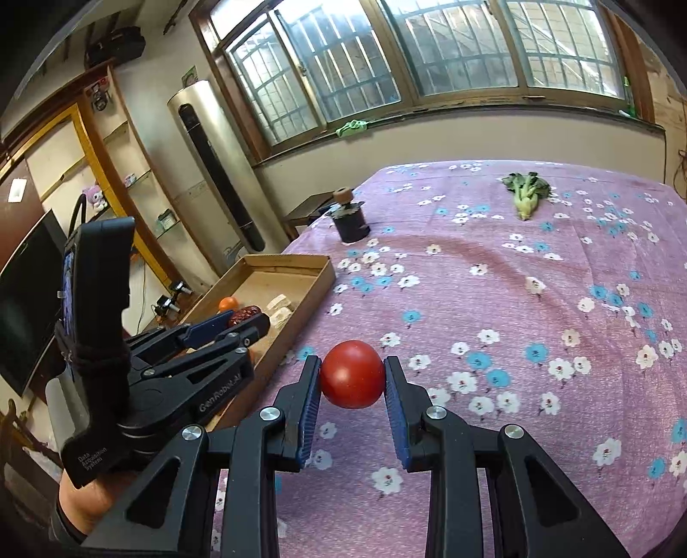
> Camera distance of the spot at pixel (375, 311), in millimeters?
314 millimeters.
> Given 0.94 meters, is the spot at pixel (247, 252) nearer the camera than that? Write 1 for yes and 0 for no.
0
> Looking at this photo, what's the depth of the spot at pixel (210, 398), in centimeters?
10.3 centimeters.
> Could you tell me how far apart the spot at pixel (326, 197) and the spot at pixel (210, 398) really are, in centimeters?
172.9 centimeters.
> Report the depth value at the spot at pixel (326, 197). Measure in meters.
1.678 meters.
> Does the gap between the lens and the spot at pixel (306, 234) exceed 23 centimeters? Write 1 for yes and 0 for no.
1
